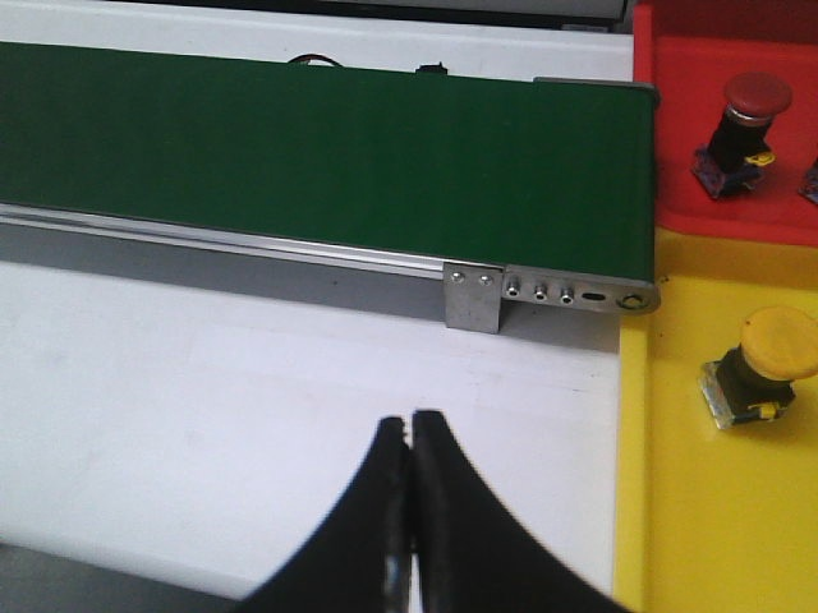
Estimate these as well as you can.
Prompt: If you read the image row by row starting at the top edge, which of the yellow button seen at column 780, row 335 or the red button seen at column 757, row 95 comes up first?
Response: the red button

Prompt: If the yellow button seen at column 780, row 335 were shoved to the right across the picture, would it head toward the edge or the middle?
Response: the edge

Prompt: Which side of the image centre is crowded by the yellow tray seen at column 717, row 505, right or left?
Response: right

